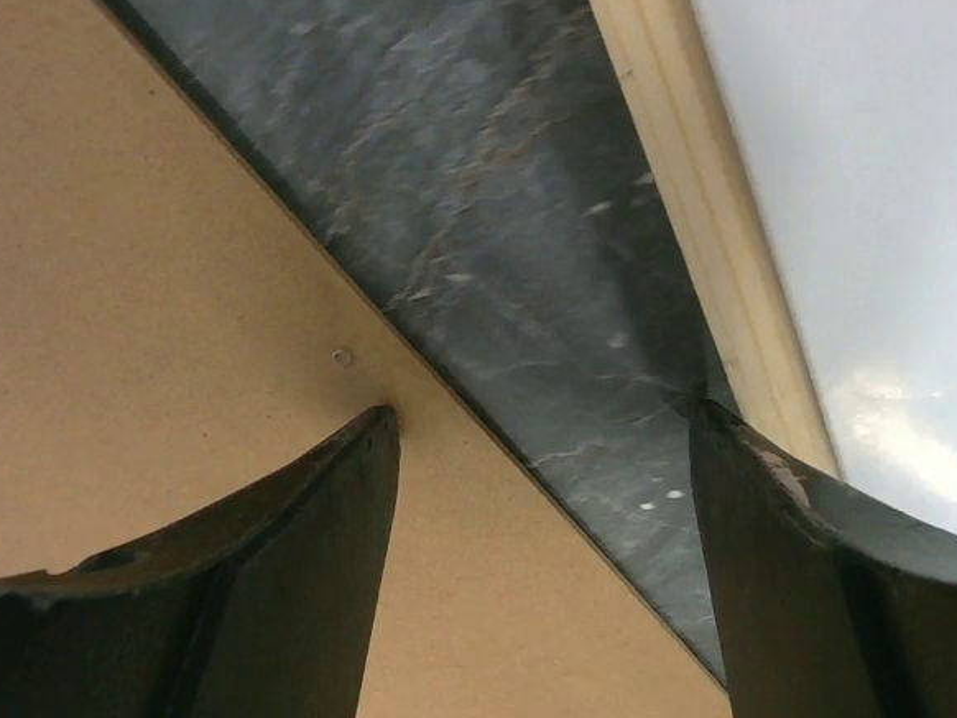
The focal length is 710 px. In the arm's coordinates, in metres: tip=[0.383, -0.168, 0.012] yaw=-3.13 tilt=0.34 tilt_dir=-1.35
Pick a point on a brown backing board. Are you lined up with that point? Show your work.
Brown backing board: pixel (91, 258)
Spot straight below the gripper: (543, 408)
Gap right in the image ≈ -0.086 m
Gap up in the image ≈ 0.035 m
Image right, in the arm's axes = (cos(yaw), sin(yaw)) = (cos(-3.13), sin(-3.13)) = (-1.000, -0.012)
Image up, in the arm's axes = (-sin(yaw), cos(yaw)) = (0.012, -1.000)
Move = gap right × image right + gap up × image up = -0.086 × (-1.000, -0.012) + 0.035 × (0.012, -1.000) = (0.086, -0.034) m
Goal = tip + move = (0.383, -0.168) + (0.086, -0.034) = (0.469, -0.202) m
Length of the move = √(0.086² + (-0.034)²) = 0.092 m
Lined up (within 0.02 m)? 0.092 ≥ 0.02, so no
